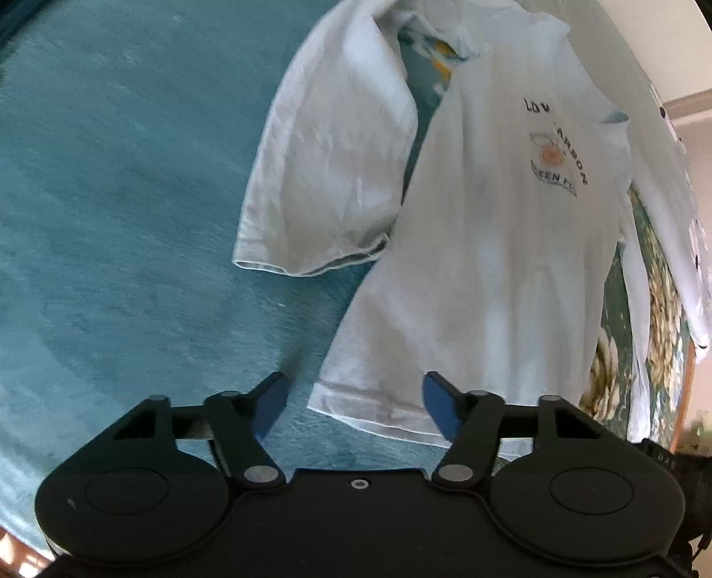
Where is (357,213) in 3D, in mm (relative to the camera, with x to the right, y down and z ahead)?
(-2, -45, 178)

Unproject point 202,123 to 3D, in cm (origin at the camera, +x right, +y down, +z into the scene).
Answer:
(-8.6, -9.4, 14.8)

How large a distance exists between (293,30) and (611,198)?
0.407 m

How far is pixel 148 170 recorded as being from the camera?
0.442 feet

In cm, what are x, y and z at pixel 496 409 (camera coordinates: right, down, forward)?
(4.0, 3.3, 8.9)

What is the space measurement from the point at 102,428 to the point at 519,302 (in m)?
0.277

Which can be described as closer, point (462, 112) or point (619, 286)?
point (462, 112)

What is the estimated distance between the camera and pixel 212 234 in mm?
149

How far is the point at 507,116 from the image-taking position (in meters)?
0.247

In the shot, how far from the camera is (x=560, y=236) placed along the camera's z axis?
265mm

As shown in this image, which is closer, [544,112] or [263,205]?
[263,205]

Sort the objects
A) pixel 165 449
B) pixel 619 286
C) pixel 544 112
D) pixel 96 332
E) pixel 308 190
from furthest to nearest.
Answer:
pixel 619 286 > pixel 544 112 > pixel 308 190 > pixel 96 332 > pixel 165 449

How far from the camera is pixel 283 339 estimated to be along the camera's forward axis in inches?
6.35

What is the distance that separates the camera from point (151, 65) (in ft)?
0.431

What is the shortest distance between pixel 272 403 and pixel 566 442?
3.97 inches

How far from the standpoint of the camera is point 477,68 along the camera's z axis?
0.764 ft

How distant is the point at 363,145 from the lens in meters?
0.184

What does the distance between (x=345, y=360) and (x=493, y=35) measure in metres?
0.355

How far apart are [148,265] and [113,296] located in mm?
24

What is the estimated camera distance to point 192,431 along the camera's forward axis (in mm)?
82

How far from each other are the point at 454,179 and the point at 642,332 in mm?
382

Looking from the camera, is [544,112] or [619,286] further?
[619,286]

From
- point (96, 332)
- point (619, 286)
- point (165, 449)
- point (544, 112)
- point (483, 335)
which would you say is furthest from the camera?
point (619, 286)
